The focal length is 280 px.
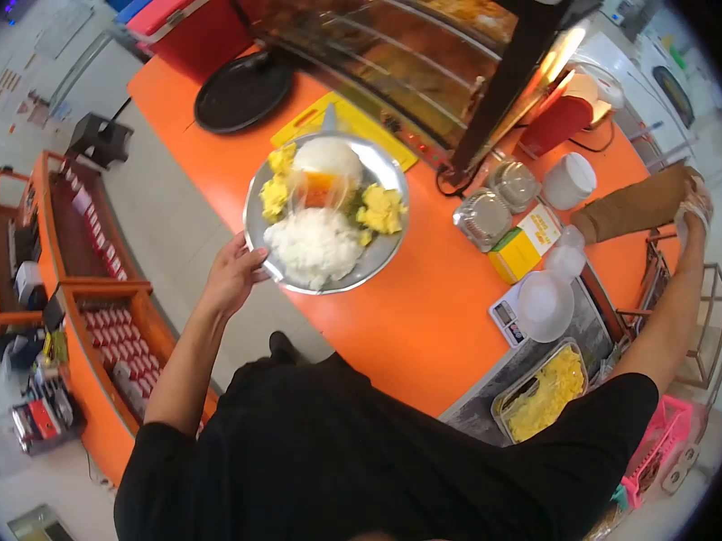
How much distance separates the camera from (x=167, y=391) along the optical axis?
0.289m

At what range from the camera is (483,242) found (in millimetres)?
622

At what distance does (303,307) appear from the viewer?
35.63 inches

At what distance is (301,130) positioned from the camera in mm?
705

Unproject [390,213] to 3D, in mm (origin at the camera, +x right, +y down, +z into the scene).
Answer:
(37, -71, 343)

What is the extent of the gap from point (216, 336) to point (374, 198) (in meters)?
0.287

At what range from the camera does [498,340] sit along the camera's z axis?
644 millimetres

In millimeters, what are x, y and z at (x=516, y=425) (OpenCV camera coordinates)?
(438, 416, 583)

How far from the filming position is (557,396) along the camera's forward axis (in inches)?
21.86

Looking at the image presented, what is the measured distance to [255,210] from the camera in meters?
0.376

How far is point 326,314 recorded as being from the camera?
0.852 meters

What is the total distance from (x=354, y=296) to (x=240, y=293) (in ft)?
1.534

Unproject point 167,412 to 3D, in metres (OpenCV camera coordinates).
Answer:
(-0.268, 0.201, 0.280)

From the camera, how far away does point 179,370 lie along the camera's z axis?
0.980ft
